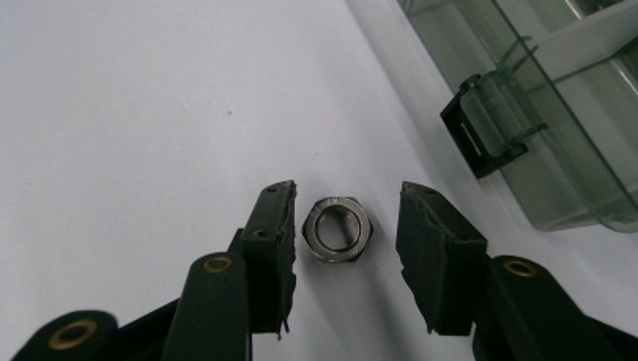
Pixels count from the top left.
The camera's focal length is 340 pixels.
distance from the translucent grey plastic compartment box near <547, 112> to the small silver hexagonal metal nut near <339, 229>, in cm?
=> approximately 6.9 cm
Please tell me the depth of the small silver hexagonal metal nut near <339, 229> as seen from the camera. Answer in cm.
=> approximately 11.8 cm
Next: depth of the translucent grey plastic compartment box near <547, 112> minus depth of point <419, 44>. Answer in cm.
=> approximately -4.9 cm
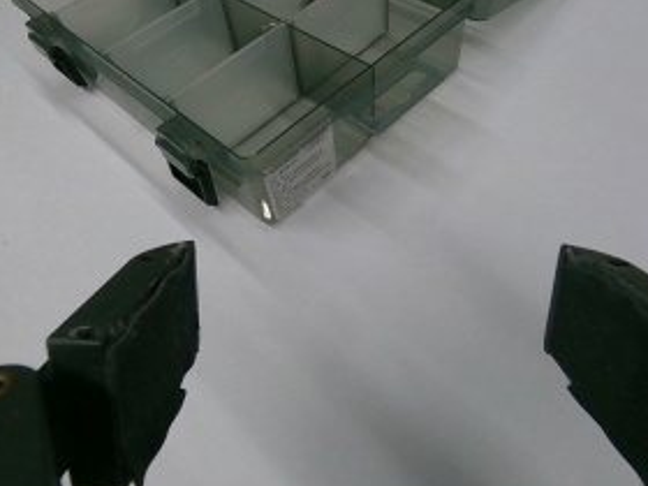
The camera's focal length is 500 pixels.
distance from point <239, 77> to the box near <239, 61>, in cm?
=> approximately 0.7 cm
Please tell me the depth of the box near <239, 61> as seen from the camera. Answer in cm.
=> approximately 20.3 cm
